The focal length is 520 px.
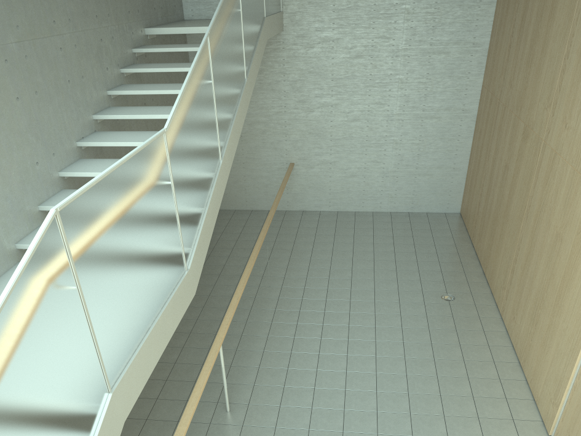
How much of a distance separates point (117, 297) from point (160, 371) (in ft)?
9.80

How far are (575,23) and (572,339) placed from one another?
288 cm

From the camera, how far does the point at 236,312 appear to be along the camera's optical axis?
676cm

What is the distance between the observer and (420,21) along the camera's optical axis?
910 centimetres

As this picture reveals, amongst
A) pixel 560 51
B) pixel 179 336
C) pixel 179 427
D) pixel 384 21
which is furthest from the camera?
pixel 384 21

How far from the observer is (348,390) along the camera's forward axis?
5.18 metres

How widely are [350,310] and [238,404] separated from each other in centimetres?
227

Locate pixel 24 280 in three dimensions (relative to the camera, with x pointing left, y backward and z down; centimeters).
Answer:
(105, -208, 24)

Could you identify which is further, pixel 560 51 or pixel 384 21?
pixel 384 21

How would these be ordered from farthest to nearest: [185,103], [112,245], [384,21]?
[384,21]
[185,103]
[112,245]

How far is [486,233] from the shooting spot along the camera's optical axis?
781 centimetres

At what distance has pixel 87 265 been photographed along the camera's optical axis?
259 centimetres

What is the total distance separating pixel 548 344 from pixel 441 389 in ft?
3.54

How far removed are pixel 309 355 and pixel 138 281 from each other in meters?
3.06

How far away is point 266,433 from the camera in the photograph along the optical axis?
459 centimetres

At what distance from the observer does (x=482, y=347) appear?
231 inches

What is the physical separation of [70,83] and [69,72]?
9 cm

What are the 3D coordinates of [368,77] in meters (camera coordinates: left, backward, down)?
(-1.25, -9.43, -2.13)

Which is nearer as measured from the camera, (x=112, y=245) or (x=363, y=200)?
(x=112, y=245)

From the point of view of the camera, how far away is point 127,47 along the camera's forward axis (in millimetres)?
7177

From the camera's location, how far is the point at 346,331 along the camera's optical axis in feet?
20.5

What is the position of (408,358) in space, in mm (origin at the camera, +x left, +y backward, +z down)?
(-1332, -5699, 1520)

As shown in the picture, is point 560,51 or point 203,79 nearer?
point 203,79
